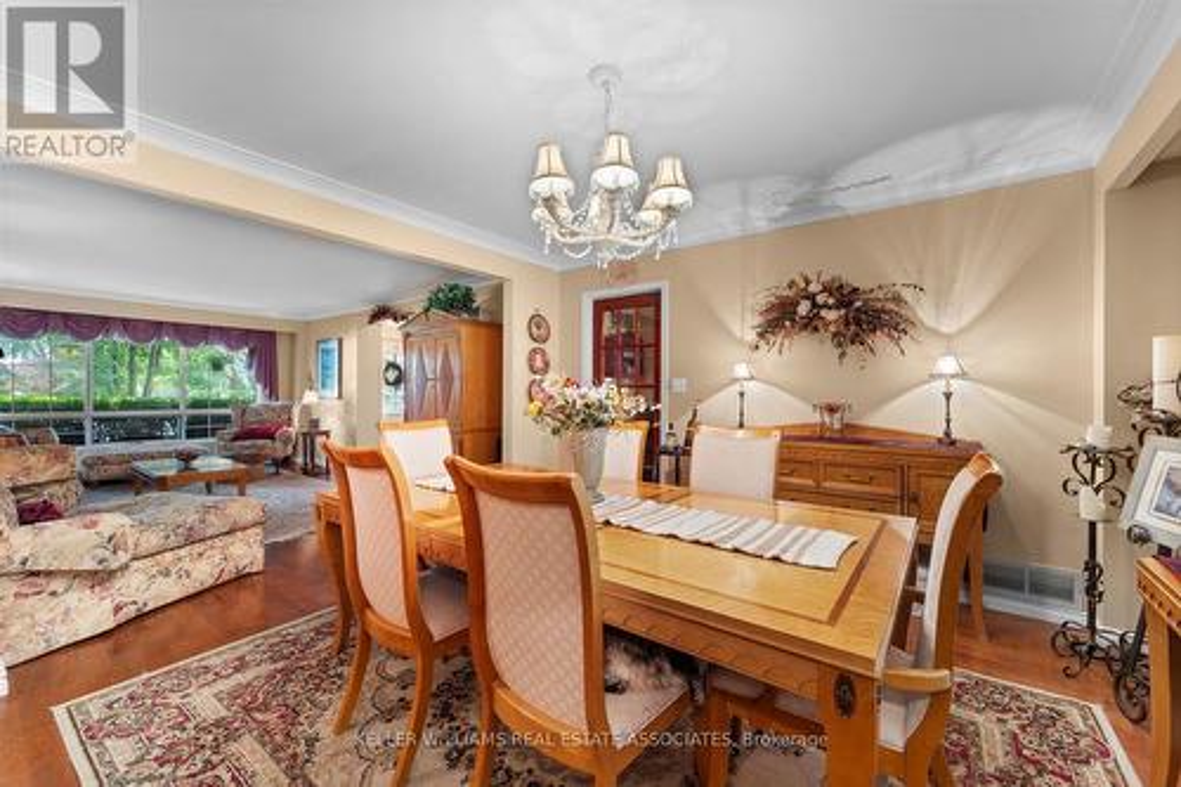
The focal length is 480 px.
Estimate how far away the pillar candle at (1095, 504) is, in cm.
213.7
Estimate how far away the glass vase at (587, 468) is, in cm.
189.2
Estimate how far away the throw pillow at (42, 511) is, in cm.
269.7
